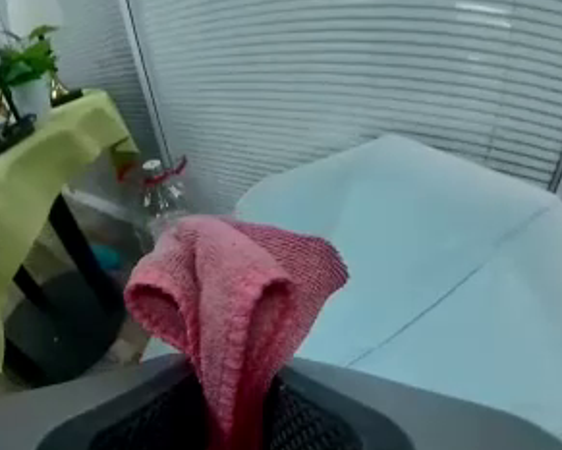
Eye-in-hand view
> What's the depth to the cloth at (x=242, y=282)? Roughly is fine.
Roughly 8 centimetres from the viewpoint.
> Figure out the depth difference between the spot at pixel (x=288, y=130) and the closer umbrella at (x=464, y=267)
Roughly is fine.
Just about 43 centimetres.
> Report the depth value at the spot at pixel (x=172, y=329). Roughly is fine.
That's 9 centimetres.
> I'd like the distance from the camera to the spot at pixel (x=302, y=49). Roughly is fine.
Looks like 61 centimetres.
